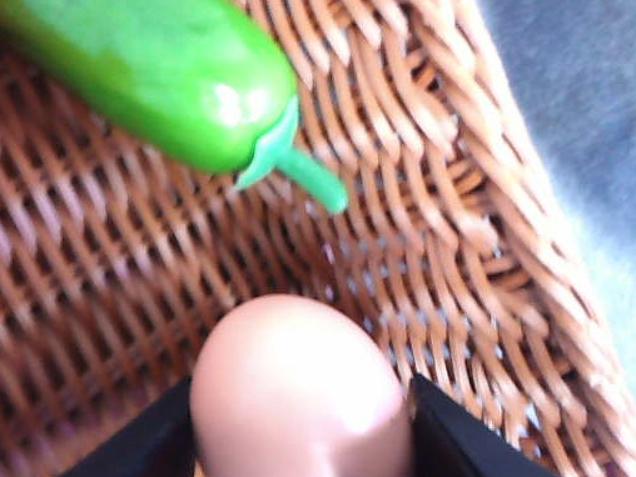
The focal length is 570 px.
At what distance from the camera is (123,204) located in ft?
0.43

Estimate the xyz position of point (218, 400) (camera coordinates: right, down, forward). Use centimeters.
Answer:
(-1.6, 2.7, 9.3)

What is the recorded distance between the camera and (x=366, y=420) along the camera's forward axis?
9.2 cm

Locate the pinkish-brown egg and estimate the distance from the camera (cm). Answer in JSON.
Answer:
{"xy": [304, 425], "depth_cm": 8.9}

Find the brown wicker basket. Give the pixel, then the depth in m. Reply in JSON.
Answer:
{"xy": [497, 266], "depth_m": 0.117}

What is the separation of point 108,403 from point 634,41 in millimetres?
213

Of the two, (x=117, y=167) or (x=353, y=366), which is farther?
(x=117, y=167)

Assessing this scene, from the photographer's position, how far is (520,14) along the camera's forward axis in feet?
0.62

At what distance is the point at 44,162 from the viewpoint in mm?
124

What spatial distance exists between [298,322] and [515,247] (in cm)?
4.7

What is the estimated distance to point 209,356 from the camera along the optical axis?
0.10 m

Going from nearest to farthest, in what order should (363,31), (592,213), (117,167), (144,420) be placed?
(144,420) < (363,31) < (117,167) < (592,213)

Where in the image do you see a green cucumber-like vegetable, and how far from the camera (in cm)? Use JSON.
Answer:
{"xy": [133, 49], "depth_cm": 10.2}

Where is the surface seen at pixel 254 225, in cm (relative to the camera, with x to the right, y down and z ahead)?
(-1.6, -0.3, 14.4)

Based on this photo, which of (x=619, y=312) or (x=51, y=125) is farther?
(x=619, y=312)

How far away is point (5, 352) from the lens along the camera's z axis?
4.75 inches

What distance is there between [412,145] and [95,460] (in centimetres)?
8.0

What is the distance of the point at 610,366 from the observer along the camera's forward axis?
0.12 m

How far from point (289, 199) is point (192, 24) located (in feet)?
0.16

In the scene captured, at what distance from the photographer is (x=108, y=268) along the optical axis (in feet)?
0.42
